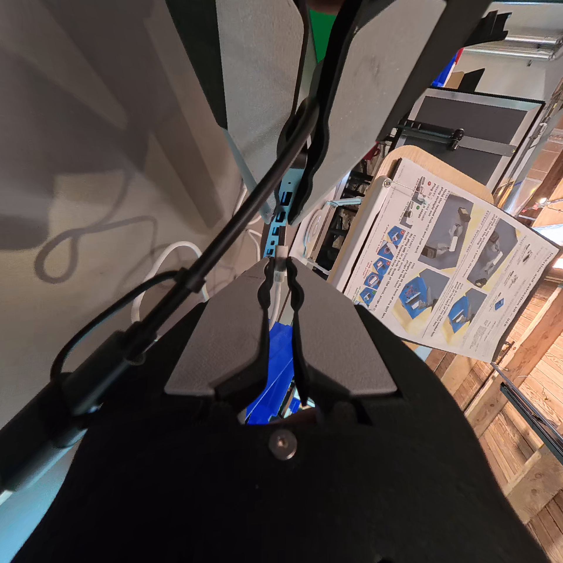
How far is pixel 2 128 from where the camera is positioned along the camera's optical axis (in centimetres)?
9.2

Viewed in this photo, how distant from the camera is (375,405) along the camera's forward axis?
0.200 ft

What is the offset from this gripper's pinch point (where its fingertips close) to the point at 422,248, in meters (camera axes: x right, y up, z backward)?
(0.251, 0.045, -0.266)

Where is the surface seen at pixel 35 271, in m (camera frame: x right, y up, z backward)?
(-0.124, 0.005, -0.119)

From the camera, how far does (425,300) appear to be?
0.447 metres

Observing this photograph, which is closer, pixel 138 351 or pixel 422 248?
pixel 138 351

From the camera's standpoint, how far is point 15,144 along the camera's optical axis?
0.317 feet

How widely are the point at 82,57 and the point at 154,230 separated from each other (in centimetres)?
9.2

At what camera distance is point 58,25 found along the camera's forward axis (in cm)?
9.4

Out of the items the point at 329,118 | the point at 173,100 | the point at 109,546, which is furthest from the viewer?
the point at 173,100

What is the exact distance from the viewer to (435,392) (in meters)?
0.064

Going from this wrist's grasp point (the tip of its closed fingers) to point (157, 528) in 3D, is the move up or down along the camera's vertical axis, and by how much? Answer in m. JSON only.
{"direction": "down", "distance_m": 0.055}

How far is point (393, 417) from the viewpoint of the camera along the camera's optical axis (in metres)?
0.058

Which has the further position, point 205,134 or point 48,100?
point 205,134

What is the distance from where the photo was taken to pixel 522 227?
1.476 feet

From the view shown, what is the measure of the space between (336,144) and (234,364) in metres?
0.094

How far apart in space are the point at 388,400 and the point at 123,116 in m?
0.176

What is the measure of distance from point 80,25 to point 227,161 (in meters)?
0.117

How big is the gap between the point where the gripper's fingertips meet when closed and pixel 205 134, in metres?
0.114

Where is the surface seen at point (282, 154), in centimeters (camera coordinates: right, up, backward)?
(0.0, 3.8, -7.1)

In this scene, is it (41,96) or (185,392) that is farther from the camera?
(41,96)

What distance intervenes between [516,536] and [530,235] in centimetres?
63.0

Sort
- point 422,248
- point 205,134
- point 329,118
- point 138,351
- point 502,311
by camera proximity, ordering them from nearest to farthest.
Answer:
point 138,351 → point 329,118 → point 205,134 → point 422,248 → point 502,311

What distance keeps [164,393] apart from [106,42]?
155 millimetres

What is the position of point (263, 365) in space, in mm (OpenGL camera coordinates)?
(-6, -27, -75)

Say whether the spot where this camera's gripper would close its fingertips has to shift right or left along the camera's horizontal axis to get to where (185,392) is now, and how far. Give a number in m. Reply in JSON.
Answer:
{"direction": "left", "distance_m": 0.025}

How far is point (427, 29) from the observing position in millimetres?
71
